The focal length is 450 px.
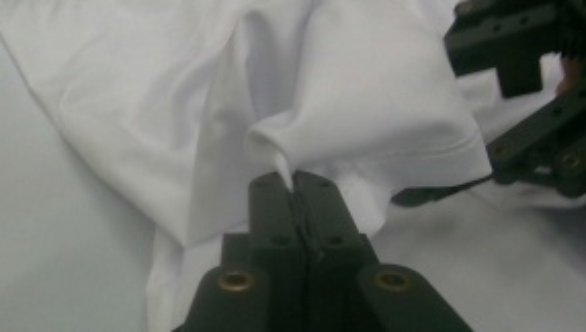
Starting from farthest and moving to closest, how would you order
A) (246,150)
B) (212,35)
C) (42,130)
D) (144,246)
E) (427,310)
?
(212,35)
(42,130)
(144,246)
(246,150)
(427,310)

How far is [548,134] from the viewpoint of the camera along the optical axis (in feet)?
0.565

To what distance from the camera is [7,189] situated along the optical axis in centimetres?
16.7

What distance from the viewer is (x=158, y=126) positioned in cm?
20.9

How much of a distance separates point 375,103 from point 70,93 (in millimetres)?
159

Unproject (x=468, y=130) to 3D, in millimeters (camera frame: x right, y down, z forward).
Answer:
(48, -10, 129)

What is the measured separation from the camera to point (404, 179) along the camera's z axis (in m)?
0.134

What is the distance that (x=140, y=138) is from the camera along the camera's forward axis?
20.0cm

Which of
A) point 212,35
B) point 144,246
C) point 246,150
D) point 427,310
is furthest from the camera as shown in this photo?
point 212,35

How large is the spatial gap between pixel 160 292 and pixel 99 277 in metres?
0.024

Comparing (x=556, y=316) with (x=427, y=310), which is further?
(x=556, y=316)

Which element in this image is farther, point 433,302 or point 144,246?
point 144,246

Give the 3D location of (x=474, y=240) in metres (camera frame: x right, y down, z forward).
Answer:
(0.085, 0.036, 0.218)

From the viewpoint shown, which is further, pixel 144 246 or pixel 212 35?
pixel 212 35

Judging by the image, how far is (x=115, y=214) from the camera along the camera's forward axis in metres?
0.175

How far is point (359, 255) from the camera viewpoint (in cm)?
7.8

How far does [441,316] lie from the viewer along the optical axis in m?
0.063

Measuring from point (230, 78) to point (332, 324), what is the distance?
0.073 metres

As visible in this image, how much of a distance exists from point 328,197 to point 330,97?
0.104 feet

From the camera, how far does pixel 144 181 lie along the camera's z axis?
7.11 inches

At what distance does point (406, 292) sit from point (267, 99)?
80mm

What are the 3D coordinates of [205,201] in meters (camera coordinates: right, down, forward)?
(-0.027, 0.011, 0.137)

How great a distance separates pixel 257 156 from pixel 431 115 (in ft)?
0.156
